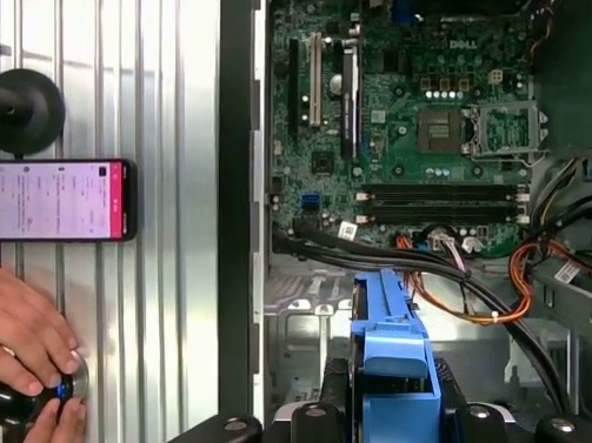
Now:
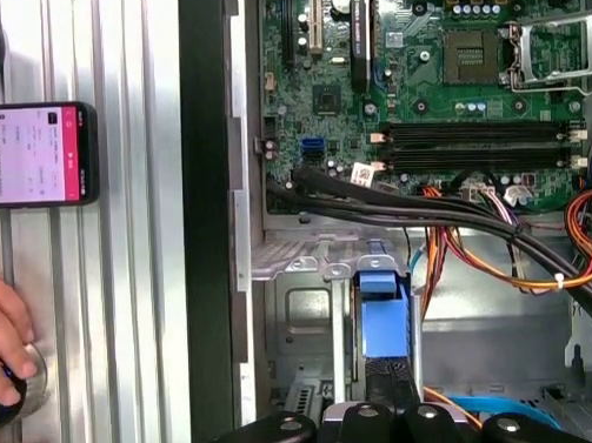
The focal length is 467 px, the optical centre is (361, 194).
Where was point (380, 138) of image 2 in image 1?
[364, 196]
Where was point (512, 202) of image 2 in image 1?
[468, 250]
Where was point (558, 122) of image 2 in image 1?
[507, 186]
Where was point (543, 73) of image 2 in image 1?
[497, 146]
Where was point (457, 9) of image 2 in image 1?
[428, 94]
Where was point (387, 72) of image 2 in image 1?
[372, 142]
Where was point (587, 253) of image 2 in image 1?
[522, 293]
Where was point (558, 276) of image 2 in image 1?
[494, 313]
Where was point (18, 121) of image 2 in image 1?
[75, 173]
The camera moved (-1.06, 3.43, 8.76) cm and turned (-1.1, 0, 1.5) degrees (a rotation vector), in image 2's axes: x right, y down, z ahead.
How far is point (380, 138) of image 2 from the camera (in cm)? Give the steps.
In image 1: (364, 196)
Lens distortion: small
Corrected for the turn = (364, 196) rotated by (1.1, 0, -1.5) degrees = (364, 187)
Disparity in y = 187 - 138 = 49 px
Pixels from centre = 187 - 194 = -7 px
Depth = (focal length * move down - pixels from centre * move ahead) / disparity = (467 * 3.43 - (-7) * 8.76) / 49 = (1601.81 - (-61.32)) / 49 = 1663.13 / 49 = 33.9 cm
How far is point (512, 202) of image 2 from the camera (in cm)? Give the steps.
In image 1: (468, 250)
Lens distortion: small
Corrected for the turn = (468, 250) rotated by (1.1, 0, -1.5) degrees = (469, 238)
Disparity in x = 469 - 512 = -43 px
Pixels from centre = 469 - 361 = 108 px
Depth = (focal length * move right - pixels from centre * move ahead) / disparity = (467 * (-1.06) - 108 * 8.76) / (-43) = (-495.02 - 946.08) / (-43) = -1441.1 / (-43) = 33.5 cm
